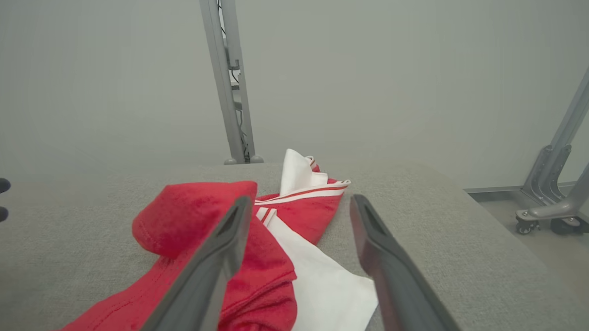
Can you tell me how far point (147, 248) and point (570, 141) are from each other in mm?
1143

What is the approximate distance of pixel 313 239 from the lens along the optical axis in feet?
0.743

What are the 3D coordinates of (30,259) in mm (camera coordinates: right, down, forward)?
(-259, 92, 226)

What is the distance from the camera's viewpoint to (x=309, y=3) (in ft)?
1.831

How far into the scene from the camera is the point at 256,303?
0.456 feet

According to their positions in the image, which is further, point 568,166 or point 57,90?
point 568,166

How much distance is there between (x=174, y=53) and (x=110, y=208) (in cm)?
42.6

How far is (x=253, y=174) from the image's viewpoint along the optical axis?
382 millimetres

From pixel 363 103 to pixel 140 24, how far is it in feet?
1.828

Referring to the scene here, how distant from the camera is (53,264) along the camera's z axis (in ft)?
0.723

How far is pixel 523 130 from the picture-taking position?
72.0cm

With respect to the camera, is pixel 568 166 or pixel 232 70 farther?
pixel 568 166

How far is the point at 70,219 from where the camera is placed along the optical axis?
28.4 centimetres

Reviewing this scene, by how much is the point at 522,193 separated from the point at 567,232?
0.182 m

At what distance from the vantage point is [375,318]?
174mm

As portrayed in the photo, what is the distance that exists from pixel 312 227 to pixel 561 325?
21.1 cm

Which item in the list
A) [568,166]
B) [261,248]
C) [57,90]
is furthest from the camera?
[568,166]

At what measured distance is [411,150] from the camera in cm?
74.2

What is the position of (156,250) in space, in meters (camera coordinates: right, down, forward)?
(-0.109, 0.068, 0.190)

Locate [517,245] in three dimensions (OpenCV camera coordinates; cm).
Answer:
(24.0, 8.6, 24.8)

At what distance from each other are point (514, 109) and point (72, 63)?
1162 mm

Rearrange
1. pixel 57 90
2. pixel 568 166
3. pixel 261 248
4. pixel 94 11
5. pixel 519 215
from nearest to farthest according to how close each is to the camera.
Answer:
pixel 261 248 → pixel 94 11 → pixel 57 90 → pixel 519 215 → pixel 568 166
